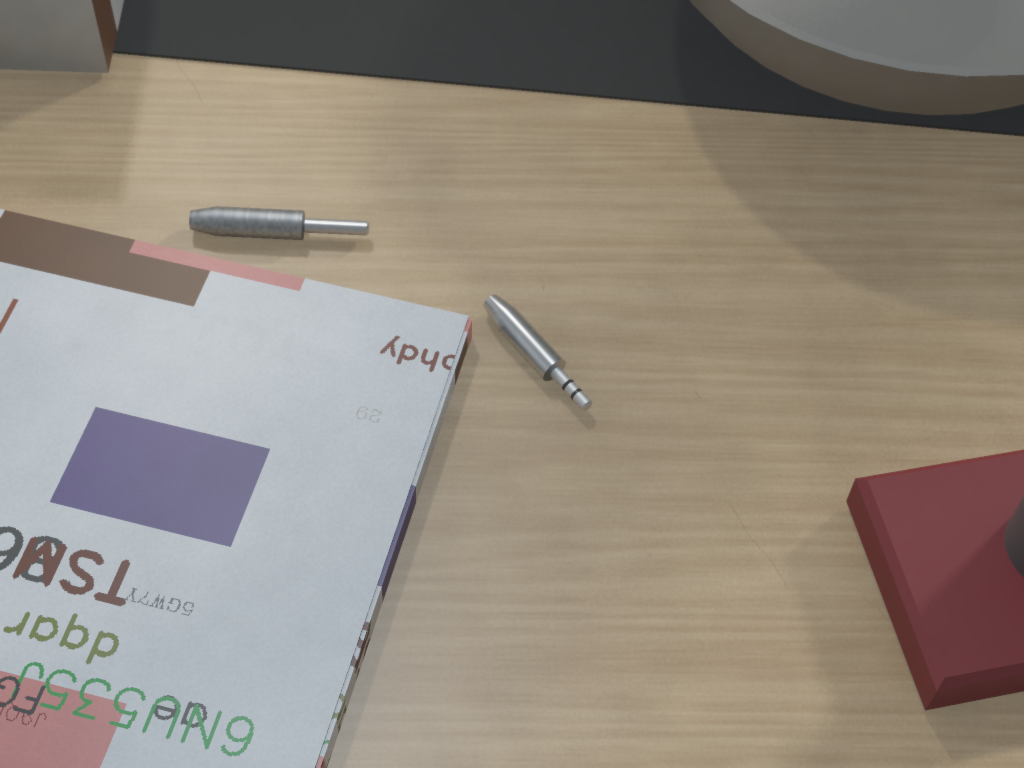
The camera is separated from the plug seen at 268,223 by forty-four centimetres.
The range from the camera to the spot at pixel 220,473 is forty centimetres.
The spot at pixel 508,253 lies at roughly forty-five centimetres from the camera.
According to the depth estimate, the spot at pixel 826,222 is forty-six centimetres from the camera.
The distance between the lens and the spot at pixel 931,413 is forty-three centimetres.
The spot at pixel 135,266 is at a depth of forty-three centimetres.
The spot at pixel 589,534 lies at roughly forty centimetres from the camera.
